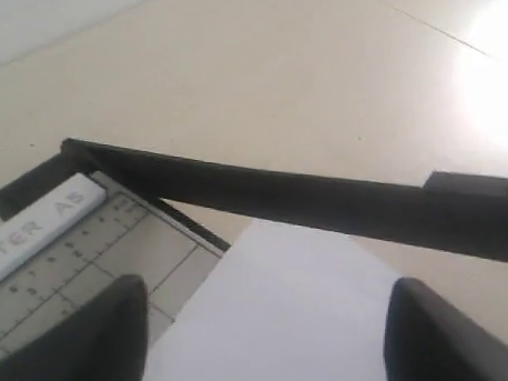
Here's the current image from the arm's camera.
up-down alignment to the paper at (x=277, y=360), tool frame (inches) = down: 3
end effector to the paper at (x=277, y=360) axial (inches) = 4
